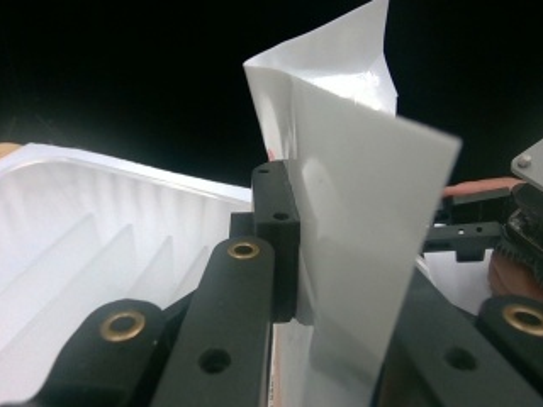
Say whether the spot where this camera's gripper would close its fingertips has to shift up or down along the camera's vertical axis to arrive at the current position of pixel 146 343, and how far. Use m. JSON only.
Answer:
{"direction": "down", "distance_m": 0.019}

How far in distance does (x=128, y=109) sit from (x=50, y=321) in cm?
95.7

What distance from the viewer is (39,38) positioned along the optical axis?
103.1cm

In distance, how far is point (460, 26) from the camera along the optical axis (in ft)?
2.095

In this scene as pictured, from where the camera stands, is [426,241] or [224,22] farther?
[224,22]

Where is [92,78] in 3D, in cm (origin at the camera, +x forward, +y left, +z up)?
(102.2, 50.6, 35.2)

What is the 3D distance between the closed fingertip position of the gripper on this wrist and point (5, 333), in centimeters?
15.5

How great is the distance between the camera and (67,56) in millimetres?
1023

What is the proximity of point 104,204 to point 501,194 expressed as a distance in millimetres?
254

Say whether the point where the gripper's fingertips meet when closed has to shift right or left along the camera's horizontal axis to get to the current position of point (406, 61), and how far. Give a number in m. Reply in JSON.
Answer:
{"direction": "right", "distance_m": 0.246}

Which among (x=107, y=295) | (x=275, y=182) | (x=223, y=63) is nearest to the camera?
(x=275, y=182)

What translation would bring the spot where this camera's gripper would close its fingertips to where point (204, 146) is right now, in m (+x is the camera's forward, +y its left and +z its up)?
(0.857, 0.184, 0.152)

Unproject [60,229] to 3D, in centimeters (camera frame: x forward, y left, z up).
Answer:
(22.3, 13.1, -1.6)

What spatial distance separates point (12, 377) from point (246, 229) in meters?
0.132

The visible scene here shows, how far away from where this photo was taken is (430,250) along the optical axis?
0.254 meters

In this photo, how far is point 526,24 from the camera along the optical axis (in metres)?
0.609

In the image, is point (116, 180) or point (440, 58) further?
point (440, 58)

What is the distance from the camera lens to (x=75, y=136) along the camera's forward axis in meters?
1.188

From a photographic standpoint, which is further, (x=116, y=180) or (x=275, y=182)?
(x=116, y=180)

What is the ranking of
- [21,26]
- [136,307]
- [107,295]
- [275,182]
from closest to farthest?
[136,307] → [275,182] → [107,295] → [21,26]

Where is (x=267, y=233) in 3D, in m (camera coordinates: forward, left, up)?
(0.087, 0.001, -0.007)

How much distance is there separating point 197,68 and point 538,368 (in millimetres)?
900

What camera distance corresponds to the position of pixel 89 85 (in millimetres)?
1041

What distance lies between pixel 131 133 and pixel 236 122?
367 millimetres

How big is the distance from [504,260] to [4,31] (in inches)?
54.55

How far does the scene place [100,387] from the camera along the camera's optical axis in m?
0.048

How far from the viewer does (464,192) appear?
24.8 cm
